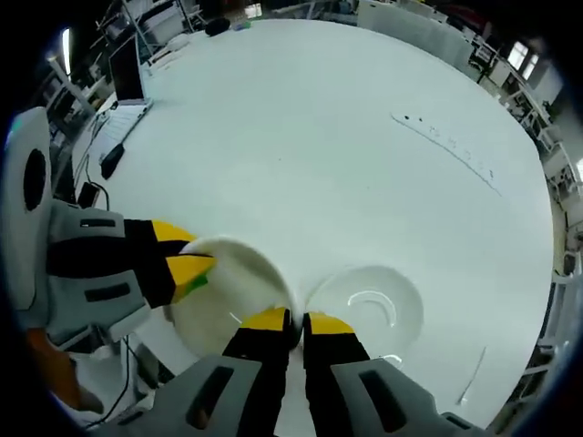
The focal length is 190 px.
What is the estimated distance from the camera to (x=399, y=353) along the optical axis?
181 mm

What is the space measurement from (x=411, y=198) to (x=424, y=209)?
0.086ft

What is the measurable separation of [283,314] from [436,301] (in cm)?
23.1

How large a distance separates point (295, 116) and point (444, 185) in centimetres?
27.6

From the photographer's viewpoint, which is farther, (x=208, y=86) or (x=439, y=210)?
(x=208, y=86)

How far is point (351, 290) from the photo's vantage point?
0.213 m

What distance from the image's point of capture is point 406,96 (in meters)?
0.303

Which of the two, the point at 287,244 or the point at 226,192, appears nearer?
the point at 287,244

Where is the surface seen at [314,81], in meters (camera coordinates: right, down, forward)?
(0.040, -0.291, 0.327)

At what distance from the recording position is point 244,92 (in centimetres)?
33.4

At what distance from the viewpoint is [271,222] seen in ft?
0.806

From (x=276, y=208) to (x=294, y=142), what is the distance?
0.111m

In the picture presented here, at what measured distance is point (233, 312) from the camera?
12.9 centimetres

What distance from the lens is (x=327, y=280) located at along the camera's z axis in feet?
0.719

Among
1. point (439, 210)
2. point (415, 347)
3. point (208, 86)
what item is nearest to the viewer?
point (415, 347)

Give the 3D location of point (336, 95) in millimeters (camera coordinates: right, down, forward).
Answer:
(78, -241, 309)

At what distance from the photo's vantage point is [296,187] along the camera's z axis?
10.13 inches
